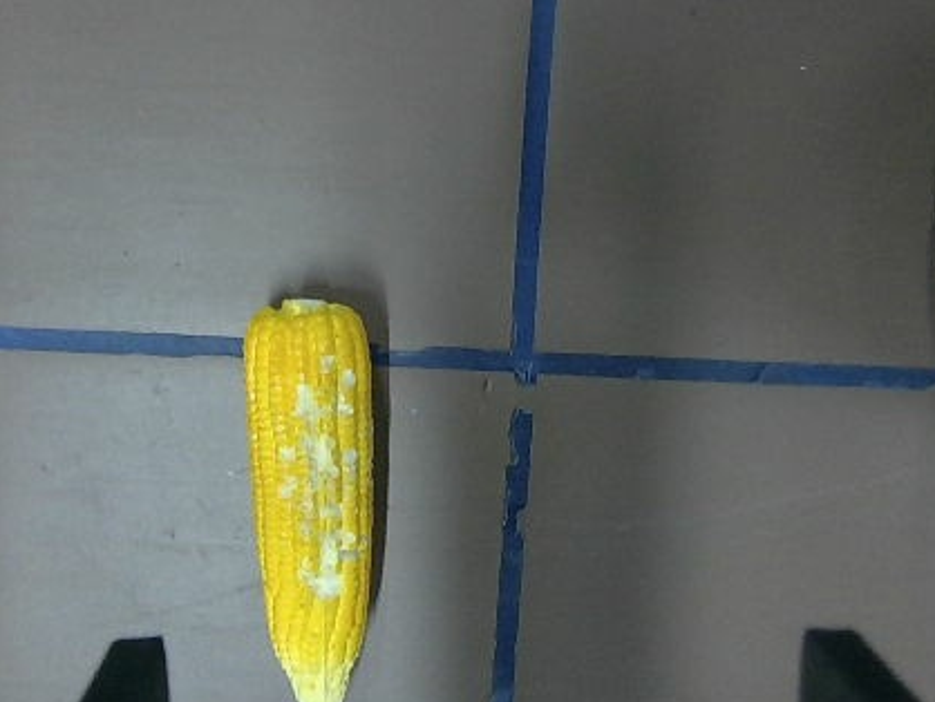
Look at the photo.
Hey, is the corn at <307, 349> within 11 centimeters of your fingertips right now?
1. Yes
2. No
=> 2
